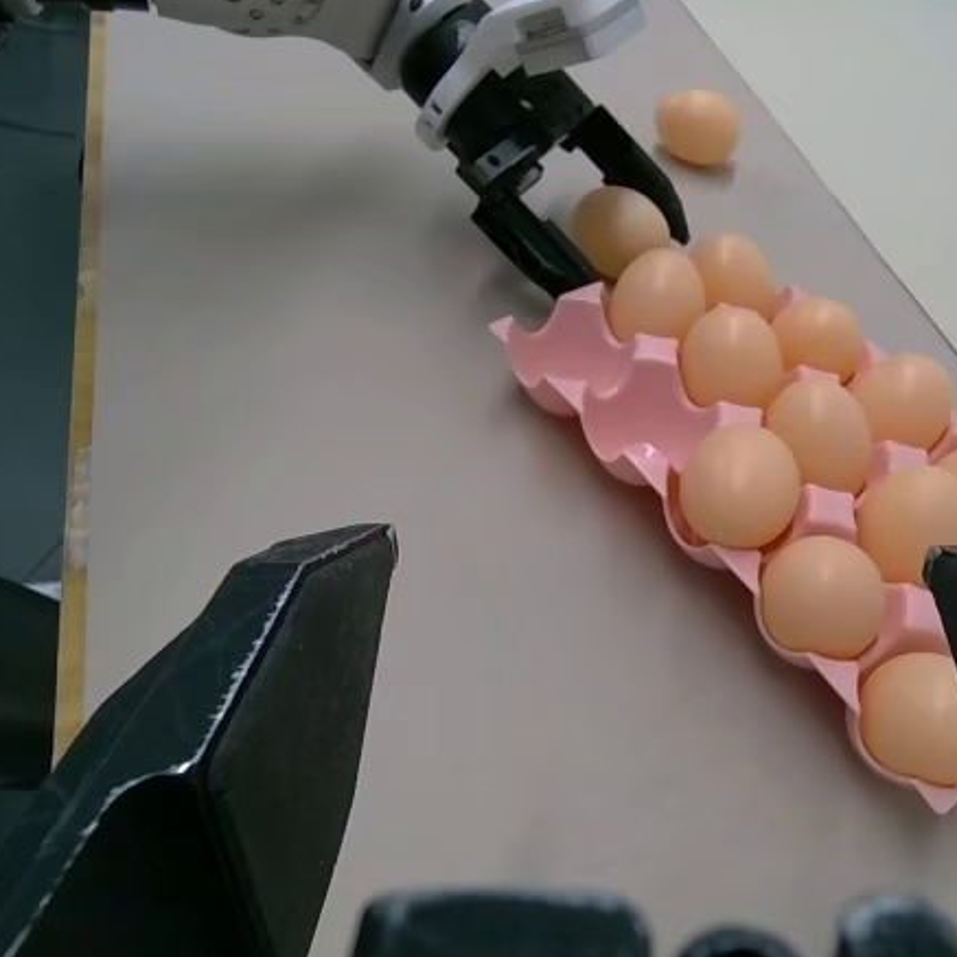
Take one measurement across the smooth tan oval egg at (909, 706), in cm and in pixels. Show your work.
Physical size: about 3.6 cm
Opposite edges: (894, 661), (935, 783)
Size in the image = sqrt((935 - 894)^2 + (783 - 661)^2) = 129 px
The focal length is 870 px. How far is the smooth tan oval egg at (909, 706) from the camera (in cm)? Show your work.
Distance from the camera = focal length * physical size / size in the image = 870 * 3.6 / 129 = 24.3 cm
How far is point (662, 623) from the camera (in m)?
0.290
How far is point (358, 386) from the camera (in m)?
0.329
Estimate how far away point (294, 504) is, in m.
0.288
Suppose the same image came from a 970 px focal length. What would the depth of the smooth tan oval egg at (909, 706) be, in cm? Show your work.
Distance from the camera = focal length * physical size / size in the image = 970 * 3.6 / 129 = 27.1 cm
